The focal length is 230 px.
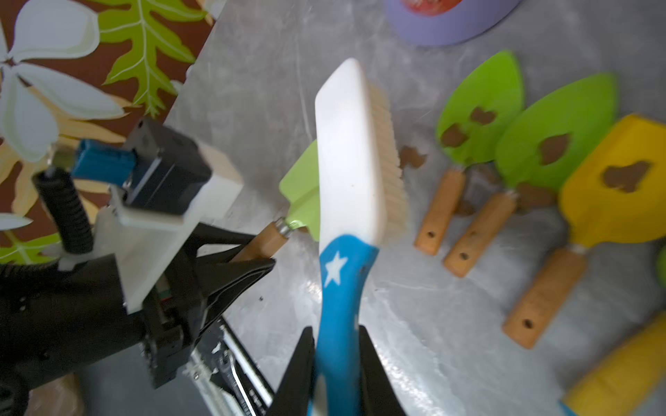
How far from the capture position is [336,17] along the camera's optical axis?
1.126ft

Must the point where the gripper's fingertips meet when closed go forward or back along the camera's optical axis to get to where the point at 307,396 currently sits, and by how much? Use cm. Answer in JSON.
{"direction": "back", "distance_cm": 3.4}

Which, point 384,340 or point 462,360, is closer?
point 462,360

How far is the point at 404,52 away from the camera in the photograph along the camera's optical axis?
291 mm

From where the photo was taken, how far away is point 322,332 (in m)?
0.076

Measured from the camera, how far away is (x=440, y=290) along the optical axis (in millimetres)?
237

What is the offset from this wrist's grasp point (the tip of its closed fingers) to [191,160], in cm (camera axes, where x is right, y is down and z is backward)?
(-6.7, -7.1, -1.5)

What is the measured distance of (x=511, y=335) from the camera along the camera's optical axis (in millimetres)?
187

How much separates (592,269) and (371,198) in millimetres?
234

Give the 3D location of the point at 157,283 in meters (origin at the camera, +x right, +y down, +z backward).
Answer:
(-0.103, 0.042, -0.138)

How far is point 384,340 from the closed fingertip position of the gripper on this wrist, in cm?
18.6

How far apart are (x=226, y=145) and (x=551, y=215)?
1.433 ft

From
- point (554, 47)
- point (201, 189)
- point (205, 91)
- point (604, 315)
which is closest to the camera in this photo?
point (201, 189)

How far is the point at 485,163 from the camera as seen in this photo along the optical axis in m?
0.237

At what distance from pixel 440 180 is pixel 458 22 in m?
0.149

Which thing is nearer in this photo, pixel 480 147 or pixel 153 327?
pixel 153 327

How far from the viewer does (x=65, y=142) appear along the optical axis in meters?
0.430

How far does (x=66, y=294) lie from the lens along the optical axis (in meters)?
0.121

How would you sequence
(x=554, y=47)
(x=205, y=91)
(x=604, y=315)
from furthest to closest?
1. (x=205, y=91)
2. (x=554, y=47)
3. (x=604, y=315)

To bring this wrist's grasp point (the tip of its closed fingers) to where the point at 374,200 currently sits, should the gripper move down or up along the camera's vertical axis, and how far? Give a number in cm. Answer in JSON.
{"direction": "up", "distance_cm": 5.3}

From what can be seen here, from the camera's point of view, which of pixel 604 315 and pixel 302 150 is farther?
pixel 302 150

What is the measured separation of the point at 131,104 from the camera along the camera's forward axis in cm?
47.5

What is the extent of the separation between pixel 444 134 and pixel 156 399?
0.552m

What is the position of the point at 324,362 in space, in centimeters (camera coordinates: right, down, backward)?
(-0.2, 4.3, -6.9)

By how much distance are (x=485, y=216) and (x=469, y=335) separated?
0.349ft

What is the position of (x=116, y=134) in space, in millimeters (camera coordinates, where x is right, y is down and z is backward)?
(-444, -140, -481)

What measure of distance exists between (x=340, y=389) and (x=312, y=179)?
0.539ft
